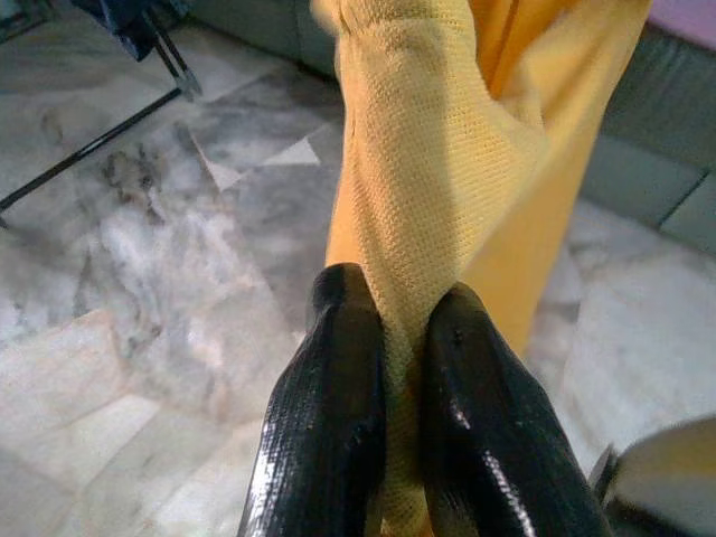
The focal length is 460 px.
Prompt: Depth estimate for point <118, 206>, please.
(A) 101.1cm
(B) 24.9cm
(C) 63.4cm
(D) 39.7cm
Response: (A) 101.1cm

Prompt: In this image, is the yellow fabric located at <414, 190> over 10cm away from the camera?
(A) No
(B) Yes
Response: (A) No

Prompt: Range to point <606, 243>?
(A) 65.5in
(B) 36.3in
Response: (B) 36.3in

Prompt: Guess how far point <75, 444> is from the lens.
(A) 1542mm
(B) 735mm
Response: (B) 735mm

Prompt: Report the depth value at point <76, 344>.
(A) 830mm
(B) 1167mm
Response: (A) 830mm

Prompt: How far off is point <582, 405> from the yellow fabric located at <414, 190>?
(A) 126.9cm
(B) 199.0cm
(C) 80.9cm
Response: (C) 80.9cm

